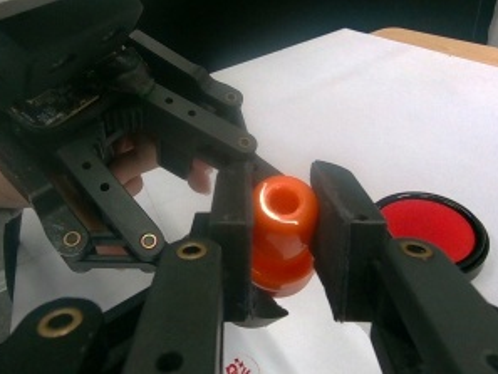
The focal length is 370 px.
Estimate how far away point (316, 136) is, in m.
0.34
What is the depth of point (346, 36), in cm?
55.6
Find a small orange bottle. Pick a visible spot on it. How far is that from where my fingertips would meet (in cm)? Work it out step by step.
Where the fingertips would meet: at (278, 193), depth ≈ 11.2 cm
Small orange bottle: at (285, 202), depth ≈ 9.3 cm
Ahead = object depth − fingertip depth = 9.3 − 11.2 = -1.9 cm
Right of the fingertips ≈ 0.0 cm
Down from the fingertips ≈ 0.1 cm
Total distance = √(ahead² + right² + down²) = √((-1.9)² + 0.0² + 0.1²) = 1.9 cm
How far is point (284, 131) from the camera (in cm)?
36.0
